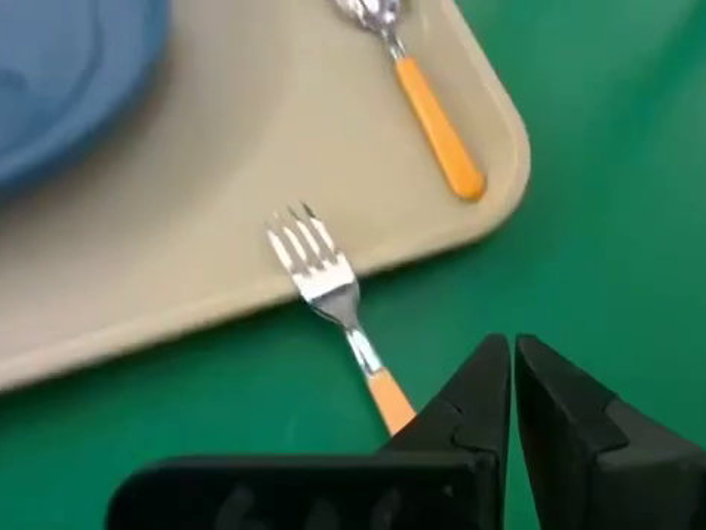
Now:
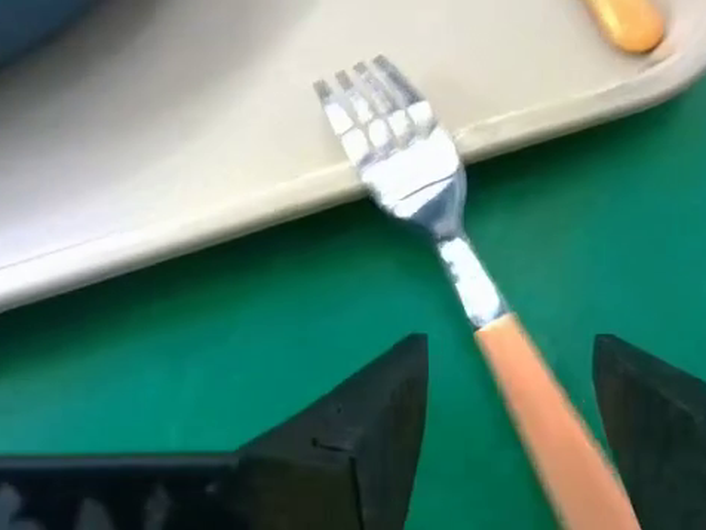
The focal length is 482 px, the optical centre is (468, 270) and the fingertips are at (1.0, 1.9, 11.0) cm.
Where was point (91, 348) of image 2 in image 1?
[75, 412]
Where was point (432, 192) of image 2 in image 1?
[338, 297]
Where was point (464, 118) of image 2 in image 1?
[358, 246]
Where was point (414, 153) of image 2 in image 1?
[330, 270]
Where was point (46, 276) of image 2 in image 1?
[57, 361]
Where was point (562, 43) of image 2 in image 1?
[427, 193]
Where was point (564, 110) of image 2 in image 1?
[425, 241]
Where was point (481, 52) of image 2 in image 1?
[374, 197]
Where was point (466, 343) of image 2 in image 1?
[365, 397]
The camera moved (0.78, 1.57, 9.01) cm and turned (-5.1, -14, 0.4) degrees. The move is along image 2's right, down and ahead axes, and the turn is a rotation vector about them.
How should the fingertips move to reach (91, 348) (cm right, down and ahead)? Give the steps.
Match in image 1: (75, 412)
Lens distortion: small
With the camera's turn undone = (75, 412) rotated by (5.1, 14, -0.4) degrees = (247, 352)
Shift in x = 247 - 91 = 156 px
Pixels from centre = 247 - 468 = -221 px
Depth = (focal length * move right - pixels from centre * move ahead) / shift = (482 * 0.78 - (-221) * 9.01) / 156 = (375.96 - (-1991.21)) / 156 = 2367.17 / 156 = 15.2 cm
Right of the camera ~ -12.1 cm
Down from the camera ~ 2.5 cm
From the fingertips = (right, down, depth) - fingertips = (-12.1, 2.5, 15.2) - (1.0, 1.9, 11.0) = (-13.1, 0.6, 4.2) cm
Would closing now pinch that exact spot? no
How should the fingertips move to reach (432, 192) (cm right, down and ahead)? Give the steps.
Match in image 1: (338, 297)
Lens distortion: small
With the camera's turn undone = (338, 297) rotated by (5.1, 14, -0.4) degrees = (459, 254)
Shift in y = 254 - 192 = 62 px
Pixels from centre = 254 - 270 = -16 px
Depth = (focal length * move down - pixels from centre * move ahead) / shift = (482 * 1.57 - (-16) * 9.01) / 62 = (756.74 - (-144.16)) / 62 = 900.9 / 62 = 14.5 cm
Right of the camera = (x - centre x) * depth / focal length = (432 - 468) * 14.5 / 482 = -1.1 cm
Down from the camera = (y - centre y) * depth / focal length = (192 - 270) * 14.5 / 482 = -2.3 cm
From the fingertips = (right, down, depth) - fingertips = (-1.1, -2.3, 14.5) - (1.0, 1.9, 11.0) = (-2.1, -4.2, 3.5) cm
Would closing now pinch that exact spot? no
